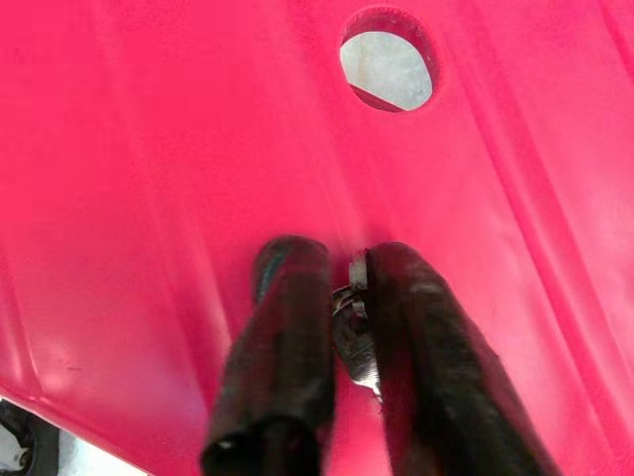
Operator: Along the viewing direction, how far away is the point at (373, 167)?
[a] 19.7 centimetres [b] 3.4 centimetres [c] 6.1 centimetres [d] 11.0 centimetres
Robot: d
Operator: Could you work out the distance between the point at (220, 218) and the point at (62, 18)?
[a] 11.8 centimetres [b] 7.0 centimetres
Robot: b
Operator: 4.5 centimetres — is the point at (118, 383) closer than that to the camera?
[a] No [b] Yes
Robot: a
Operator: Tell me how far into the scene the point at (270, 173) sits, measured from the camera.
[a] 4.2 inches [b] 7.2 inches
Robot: a
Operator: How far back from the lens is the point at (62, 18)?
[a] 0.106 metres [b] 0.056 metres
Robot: a
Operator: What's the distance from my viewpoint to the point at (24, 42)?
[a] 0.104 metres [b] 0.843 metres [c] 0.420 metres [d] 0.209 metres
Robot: a
